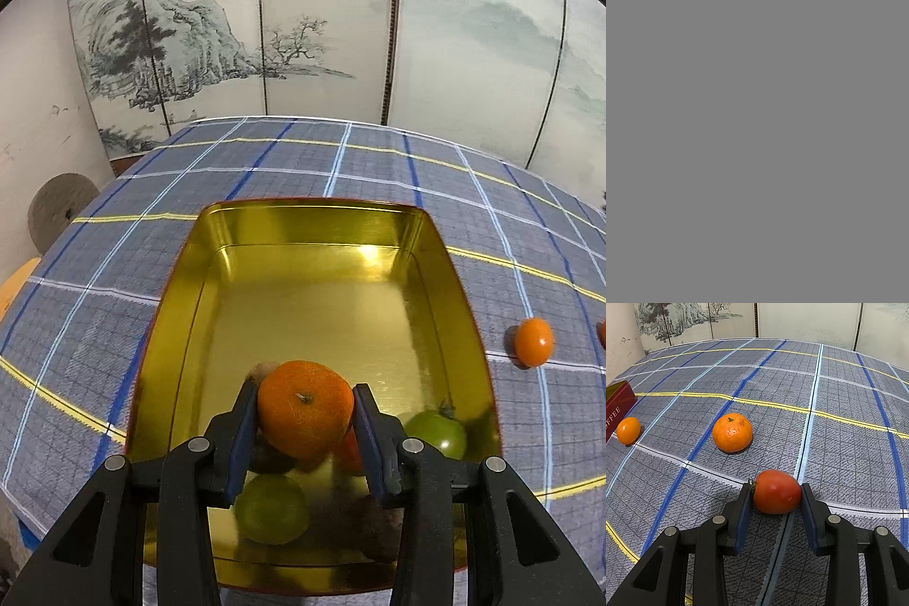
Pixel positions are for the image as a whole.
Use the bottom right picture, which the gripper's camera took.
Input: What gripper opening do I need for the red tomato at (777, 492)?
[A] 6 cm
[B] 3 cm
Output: [B]
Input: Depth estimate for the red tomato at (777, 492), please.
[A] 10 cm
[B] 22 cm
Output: [A]
